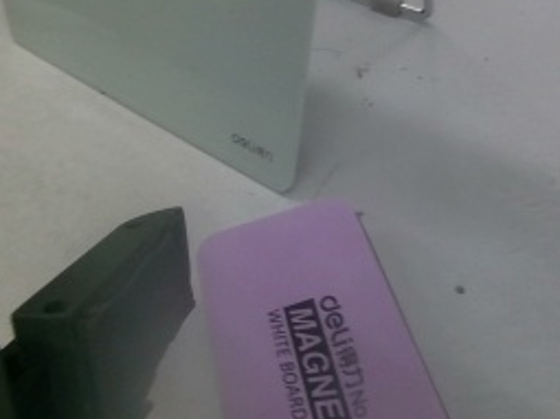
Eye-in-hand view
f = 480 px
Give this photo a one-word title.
Stationery
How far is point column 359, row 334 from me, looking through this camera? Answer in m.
0.122
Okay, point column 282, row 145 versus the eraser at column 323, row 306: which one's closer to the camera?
eraser at column 323, row 306
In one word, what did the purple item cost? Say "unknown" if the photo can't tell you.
Unknown
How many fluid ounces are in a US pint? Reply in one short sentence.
A US pint is 16 US fluid ounces.
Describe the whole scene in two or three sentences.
A purple item with printed lettering lies on a pale surface, next to a dark, blocky object at the lower left. A flat, pale green panel with a small logo stands behind them. Part of a metal object shows at the top edge, and the surface has a few dark specks.
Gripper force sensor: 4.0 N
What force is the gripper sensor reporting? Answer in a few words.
4.0 N
